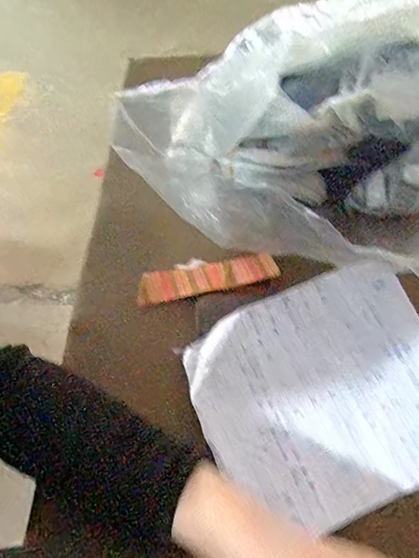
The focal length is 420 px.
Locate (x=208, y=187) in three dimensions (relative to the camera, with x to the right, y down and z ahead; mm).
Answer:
(-1, -86, 401)

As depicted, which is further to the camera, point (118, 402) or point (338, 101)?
point (338, 101)

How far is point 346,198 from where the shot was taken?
43.9cm

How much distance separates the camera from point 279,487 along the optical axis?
0.977 ft

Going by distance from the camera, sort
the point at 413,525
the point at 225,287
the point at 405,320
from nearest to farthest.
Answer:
1. the point at 413,525
2. the point at 405,320
3. the point at 225,287

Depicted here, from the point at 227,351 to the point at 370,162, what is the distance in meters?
0.23

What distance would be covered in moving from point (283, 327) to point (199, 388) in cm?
8.7

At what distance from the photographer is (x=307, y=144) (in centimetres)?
41.0

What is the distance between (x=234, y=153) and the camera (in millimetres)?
457

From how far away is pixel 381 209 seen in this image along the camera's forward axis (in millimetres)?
423

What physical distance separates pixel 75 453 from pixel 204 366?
0.12 m

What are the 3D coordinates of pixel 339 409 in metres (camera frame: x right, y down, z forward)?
(0.100, 0.100, 0.326)

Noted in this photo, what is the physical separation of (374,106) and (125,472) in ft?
1.23

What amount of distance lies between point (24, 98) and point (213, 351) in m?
1.76

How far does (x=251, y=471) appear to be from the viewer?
0.991 ft

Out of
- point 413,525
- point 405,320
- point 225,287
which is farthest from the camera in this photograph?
point 225,287

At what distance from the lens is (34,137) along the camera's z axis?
1.69 meters

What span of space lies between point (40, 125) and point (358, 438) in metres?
1.73

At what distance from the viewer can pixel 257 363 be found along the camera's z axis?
0.34 meters

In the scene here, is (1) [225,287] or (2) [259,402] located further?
(1) [225,287]

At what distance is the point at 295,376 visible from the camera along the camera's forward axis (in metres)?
0.34

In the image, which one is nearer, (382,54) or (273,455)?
(273,455)

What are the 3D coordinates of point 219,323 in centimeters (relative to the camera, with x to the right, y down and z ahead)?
(0.9, 3.8, 36.0)
